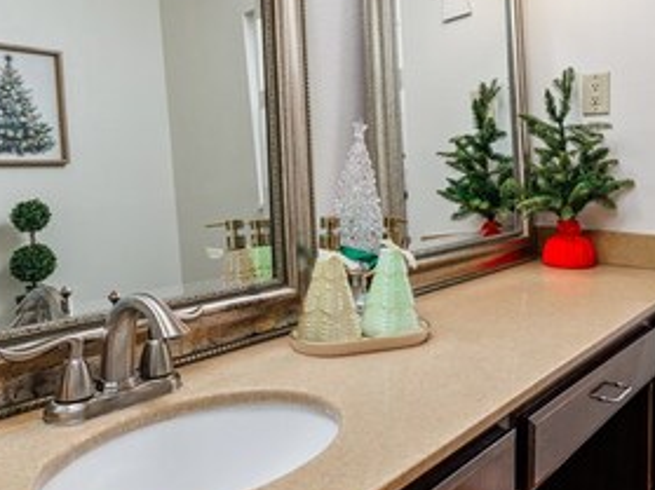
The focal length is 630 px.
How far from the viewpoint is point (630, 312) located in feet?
4.08

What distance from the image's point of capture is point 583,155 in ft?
5.52

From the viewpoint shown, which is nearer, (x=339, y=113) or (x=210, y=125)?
(x=210, y=125)

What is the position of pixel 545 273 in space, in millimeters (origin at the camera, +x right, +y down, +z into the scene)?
(624, 80, 1715)

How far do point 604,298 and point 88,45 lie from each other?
1.14m

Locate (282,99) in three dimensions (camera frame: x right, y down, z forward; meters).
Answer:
(-0.08, -0.28, 1.19)

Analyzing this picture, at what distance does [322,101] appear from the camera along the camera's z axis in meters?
1.31

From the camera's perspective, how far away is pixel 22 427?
2.98 feet

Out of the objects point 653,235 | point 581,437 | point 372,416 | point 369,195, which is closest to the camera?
point 372,416

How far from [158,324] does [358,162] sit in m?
0.56

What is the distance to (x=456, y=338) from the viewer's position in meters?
1.17

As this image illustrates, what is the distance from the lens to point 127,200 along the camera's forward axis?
106cm

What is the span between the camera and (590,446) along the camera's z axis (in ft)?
4.91

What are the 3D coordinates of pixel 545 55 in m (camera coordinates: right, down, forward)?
(0.69, -0.60, 1.82)

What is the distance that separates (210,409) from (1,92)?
52 centimetres

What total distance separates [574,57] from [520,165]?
37 cm

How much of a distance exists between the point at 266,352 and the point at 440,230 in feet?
2.02

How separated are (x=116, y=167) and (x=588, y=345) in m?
0.83

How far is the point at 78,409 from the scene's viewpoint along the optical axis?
920 mm

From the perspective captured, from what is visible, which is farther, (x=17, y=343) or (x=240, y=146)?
(x=240, y=146)

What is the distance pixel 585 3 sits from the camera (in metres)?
1.71

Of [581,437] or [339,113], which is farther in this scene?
[339,113]

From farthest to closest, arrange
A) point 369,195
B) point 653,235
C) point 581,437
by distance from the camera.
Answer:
point 653,235 → point 369,195 → point 581,437
